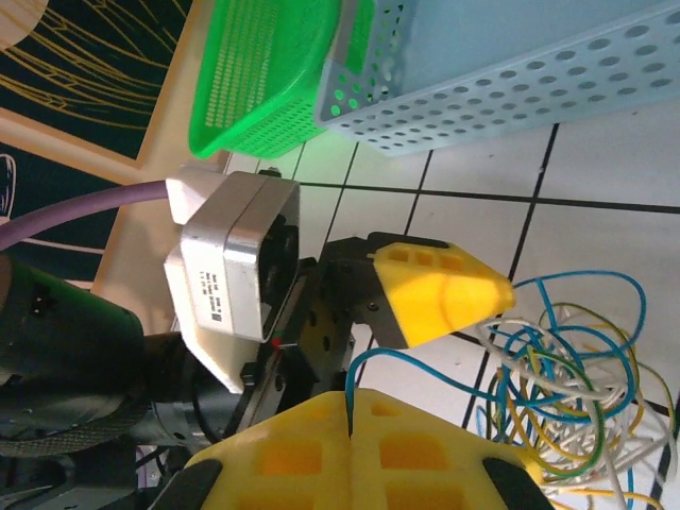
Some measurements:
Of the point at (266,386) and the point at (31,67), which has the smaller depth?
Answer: The point at (266,386)
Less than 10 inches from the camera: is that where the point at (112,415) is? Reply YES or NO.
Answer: YES
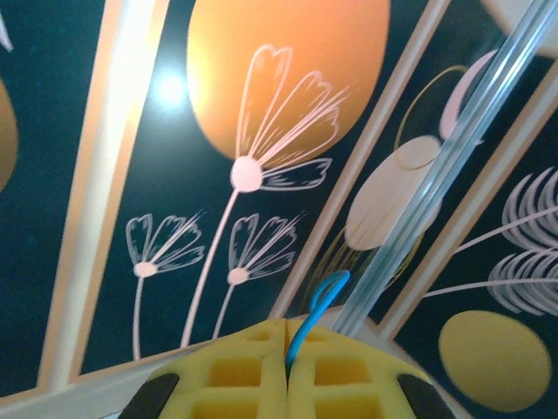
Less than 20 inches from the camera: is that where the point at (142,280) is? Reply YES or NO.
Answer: YES
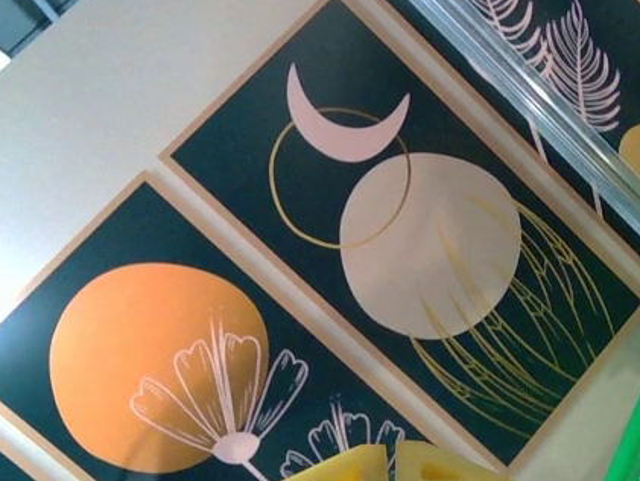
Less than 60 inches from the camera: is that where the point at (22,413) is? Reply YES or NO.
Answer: YES
